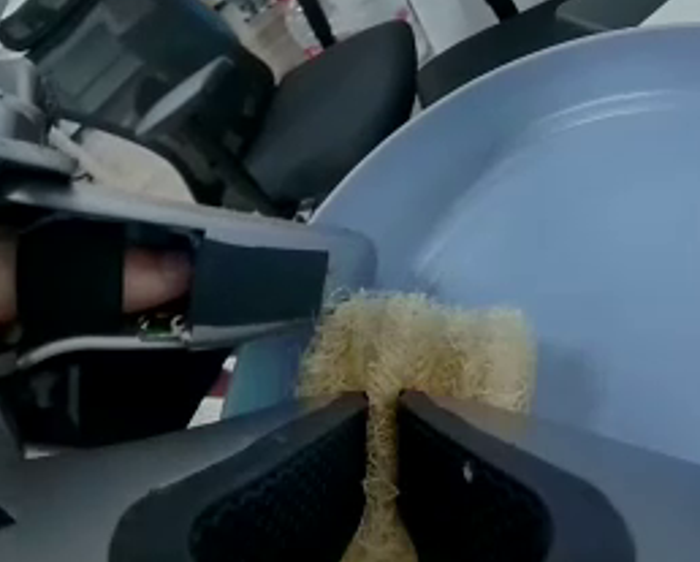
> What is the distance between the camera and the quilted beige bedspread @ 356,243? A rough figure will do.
No quilted beige bedspread in view, so I can't say.
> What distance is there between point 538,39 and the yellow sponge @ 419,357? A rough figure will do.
74 cm
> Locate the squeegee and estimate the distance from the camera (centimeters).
The camera can't see the squeegee from here.
